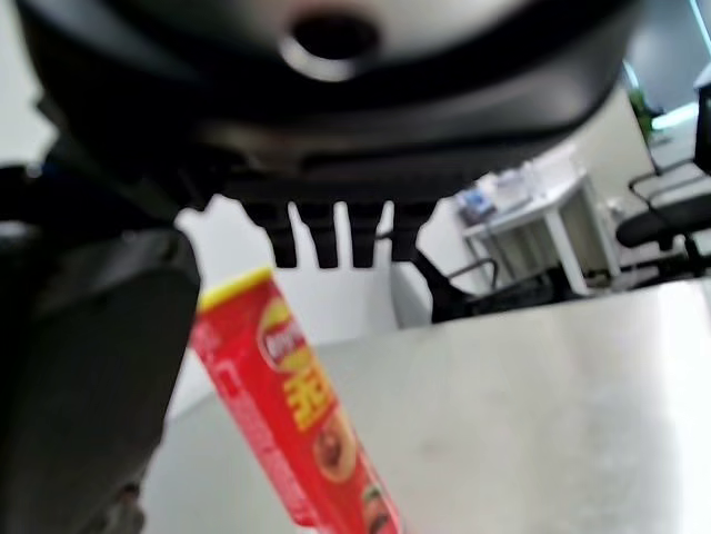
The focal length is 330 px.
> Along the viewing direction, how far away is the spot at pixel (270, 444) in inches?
6.9
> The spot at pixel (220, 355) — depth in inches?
6.8
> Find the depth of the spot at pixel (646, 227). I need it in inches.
55.2
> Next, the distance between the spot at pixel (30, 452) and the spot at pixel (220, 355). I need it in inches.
4.8
